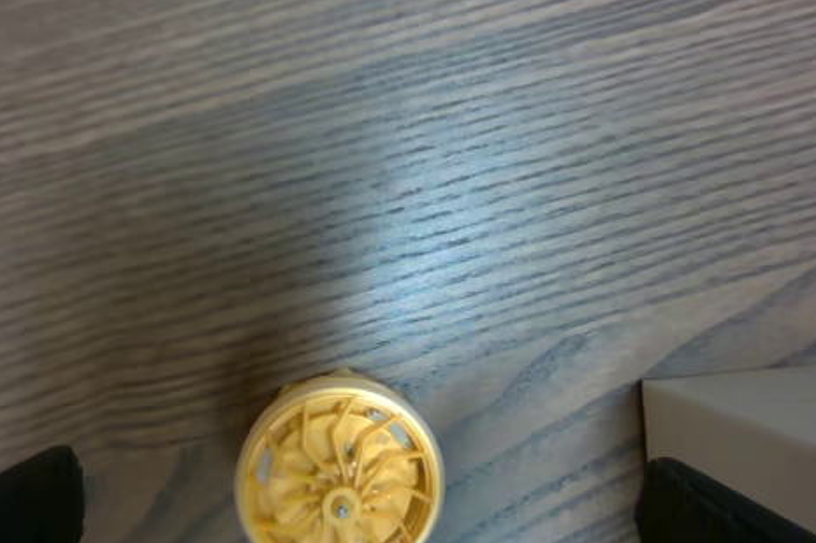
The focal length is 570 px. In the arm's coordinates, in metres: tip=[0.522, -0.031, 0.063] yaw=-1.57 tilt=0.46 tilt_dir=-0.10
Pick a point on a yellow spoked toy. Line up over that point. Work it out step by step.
Yellow spoked toy: pixel (340, 468)
Where the gripper would land: (352, 411)
Offset right in the picture ≈ -0.003 m
Offset up in the picture ≈ -0.014 m
Picture right, in the arm's axes = (cos(yaw), sin(yaw)) = (cos(-1.57), sin(-1.57)) = (0.001, -1.000)
Picture up, in the arm's axes = (-sin(yaw), cos(yaw)) = (1.000, 0.001)
Move = offset right * picture right + offset up * picture up = -0.003 * (0.001, -1.000) + (-0.014) * (1.000, 0.001) = (-0.014, 0.003) m
Goal = tip + move = (0.522, -0.031) + (-0.014, 0.003) = (0.508, -0.028) m
Length of the move = sqrt((-0.014)^2 + 0.003^2) = 0.014 m
Lined up to begin with (within 0.02 m)? 0.014 < 0.02, so yes
